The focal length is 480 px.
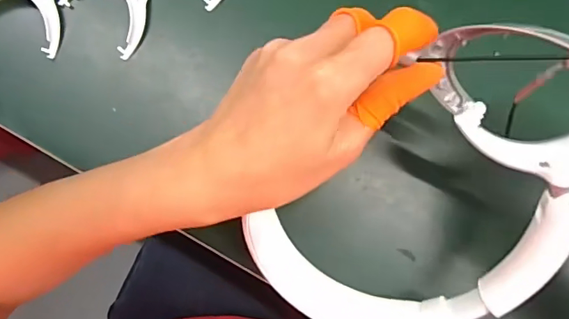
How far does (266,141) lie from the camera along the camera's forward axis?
212 mm

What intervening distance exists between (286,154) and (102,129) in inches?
7.03

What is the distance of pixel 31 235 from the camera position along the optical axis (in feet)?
0.88

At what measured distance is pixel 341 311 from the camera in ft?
0.99

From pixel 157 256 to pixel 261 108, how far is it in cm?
34.6

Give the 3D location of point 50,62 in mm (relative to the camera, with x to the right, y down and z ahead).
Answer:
(-171, -71, 334)

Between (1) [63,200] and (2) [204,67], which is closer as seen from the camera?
(1) [63,200]

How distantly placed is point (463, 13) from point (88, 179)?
0.27 m

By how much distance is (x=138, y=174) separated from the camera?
0.787ft

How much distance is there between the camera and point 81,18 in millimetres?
338

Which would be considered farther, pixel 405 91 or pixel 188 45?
pixel 188 45

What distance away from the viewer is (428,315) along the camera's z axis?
290 millimetres

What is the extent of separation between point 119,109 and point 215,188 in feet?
0.48

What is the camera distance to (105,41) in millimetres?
333

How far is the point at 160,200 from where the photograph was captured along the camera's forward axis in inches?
9.19

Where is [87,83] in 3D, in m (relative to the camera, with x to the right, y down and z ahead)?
(-0.142, -0.055, 0.334)

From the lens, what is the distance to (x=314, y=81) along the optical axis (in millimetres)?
202

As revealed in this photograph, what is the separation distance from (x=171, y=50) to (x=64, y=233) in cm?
14.8

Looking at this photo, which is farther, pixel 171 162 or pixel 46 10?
pixel 46 10

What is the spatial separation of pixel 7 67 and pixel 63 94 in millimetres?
47

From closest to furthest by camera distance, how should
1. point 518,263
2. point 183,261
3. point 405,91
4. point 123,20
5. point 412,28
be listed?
point 412,28 → point 405,91 → point 518,263 → point 123,20 → point 183,261

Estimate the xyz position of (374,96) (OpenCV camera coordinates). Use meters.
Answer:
(0.040, -0.029, 0.224)

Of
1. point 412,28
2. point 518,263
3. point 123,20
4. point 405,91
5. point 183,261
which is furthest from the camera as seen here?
point 183,261
